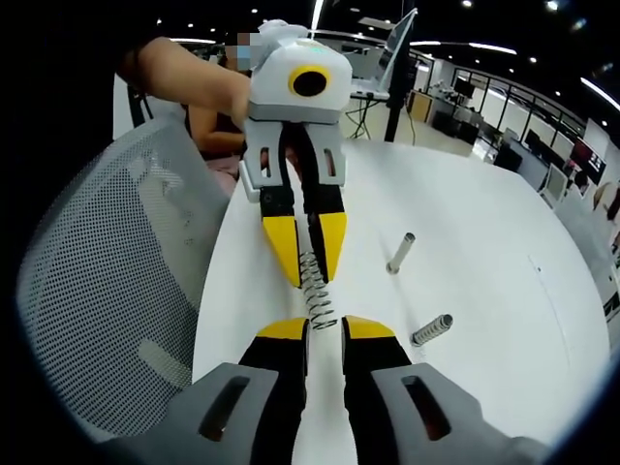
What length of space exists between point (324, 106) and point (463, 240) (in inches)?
11.71

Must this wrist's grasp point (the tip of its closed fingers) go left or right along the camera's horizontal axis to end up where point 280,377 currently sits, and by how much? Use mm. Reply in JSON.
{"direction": "left", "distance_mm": 17}

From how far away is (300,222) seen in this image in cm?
28.1

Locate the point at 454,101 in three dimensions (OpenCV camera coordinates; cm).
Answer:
(322.0, -303.4, 333.5)

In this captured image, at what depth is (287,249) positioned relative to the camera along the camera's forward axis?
0.128 m

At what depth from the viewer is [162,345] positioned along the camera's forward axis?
0.136 meters

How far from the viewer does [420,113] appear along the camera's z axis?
3.837 m

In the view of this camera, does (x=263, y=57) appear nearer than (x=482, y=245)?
Yes

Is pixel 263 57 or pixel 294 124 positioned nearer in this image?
pixel 263 57

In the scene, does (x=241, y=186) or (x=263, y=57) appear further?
(x=241, y=186)

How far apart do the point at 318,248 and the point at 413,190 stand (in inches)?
12.04

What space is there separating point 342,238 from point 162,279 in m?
0.190

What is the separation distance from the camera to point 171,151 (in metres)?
0.203

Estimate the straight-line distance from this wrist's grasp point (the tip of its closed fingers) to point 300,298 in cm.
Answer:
7.9

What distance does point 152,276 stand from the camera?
157 mm

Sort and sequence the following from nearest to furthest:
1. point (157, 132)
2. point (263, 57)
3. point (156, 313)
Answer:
point (263, 57), point (156, 313), point (157, 132)

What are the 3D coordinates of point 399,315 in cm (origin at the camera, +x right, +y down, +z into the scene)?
(8.5, 9.0, 19.0)

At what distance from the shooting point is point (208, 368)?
136mm

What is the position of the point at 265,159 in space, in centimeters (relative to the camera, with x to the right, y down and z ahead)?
(-3.9, -5.2, 14.1)

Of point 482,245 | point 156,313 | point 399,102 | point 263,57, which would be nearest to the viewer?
point 263,57

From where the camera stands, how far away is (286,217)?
0.435 feet

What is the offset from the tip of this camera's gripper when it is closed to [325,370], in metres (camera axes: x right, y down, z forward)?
(0.002, 0.062, 0.024)

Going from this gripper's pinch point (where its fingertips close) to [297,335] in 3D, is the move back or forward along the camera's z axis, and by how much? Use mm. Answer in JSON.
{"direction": "back", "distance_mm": 39}

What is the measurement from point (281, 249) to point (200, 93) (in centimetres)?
22.6

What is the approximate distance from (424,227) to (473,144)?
517.3 centimetres

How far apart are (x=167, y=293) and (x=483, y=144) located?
18.432ft

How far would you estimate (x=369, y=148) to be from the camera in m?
0.496
